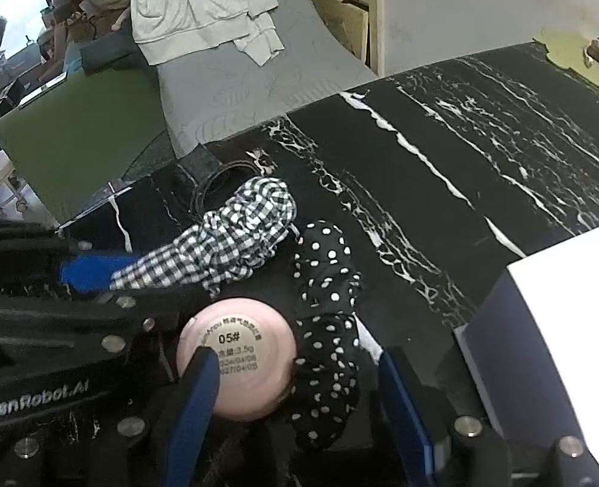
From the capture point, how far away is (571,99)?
0.836ft

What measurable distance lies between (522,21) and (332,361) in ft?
1.962

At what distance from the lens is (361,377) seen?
0.484 ft

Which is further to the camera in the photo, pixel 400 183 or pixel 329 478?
pixel 400 183

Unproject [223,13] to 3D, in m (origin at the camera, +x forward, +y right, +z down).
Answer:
(0.672, -0.161, -0.494)

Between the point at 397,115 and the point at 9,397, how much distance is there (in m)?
0.265

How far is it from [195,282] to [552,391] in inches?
5.75

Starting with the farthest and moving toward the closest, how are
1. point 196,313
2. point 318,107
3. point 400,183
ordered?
point 318,107 → point 400,183 → point 196,313

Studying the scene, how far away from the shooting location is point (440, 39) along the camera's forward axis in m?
0.612

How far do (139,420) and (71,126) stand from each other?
0.952 meters

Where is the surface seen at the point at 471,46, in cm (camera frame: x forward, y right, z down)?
(55.4, 31.3, -36.2)

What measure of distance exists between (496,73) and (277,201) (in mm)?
262

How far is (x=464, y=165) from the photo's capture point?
21.3 centimetres

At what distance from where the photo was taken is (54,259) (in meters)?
0.137

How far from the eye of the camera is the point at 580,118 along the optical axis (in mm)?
238

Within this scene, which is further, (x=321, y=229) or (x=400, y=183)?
(x=400, y=183)

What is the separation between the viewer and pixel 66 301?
102 millimetres

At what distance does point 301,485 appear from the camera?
0.405 feet

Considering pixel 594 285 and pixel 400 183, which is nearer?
pixel 594 285

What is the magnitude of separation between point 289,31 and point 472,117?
676 mm

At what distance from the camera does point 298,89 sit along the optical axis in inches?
29.73

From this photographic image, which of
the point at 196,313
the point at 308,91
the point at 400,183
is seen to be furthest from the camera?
the point at 308,91

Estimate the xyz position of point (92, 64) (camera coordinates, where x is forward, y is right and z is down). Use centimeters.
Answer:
(70.0, -48.6, -42.7)
